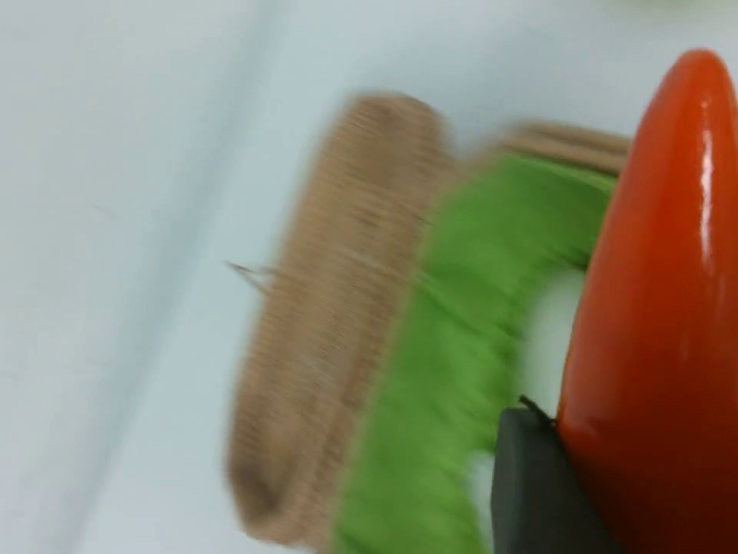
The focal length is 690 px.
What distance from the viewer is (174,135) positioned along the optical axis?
59.4 cm

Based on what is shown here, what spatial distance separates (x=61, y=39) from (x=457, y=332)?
0.363m

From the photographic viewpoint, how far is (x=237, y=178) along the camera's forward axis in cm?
62.4

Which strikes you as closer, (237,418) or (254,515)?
(254,515)

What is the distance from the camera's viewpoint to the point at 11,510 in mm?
664

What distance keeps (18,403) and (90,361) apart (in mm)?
69

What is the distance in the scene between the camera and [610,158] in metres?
0.273

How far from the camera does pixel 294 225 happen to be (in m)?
0.516

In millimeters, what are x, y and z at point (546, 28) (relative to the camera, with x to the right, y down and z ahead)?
(113, -159, 451)

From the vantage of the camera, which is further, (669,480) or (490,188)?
(490,188)

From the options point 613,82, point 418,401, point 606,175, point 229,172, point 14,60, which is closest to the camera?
point 606,175

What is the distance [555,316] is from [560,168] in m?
0.101

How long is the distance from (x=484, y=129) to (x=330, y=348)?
0.588ft

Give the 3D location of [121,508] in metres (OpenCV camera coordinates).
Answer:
(-0.236, 0.220, 0.658)

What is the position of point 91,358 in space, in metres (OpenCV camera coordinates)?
(-0.258, 0.076, 0.644)

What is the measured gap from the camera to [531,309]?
365mm

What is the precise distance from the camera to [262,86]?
2.050 feet

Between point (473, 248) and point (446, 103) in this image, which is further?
point (446, 103)

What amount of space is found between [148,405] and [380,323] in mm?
383

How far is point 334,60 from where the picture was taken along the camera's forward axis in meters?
0.570

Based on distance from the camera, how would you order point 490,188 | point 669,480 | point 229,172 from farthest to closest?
point 229,172
point 490,188
point 669,480

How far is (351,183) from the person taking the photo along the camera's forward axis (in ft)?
1.618

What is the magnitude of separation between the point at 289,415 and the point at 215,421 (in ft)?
0.473
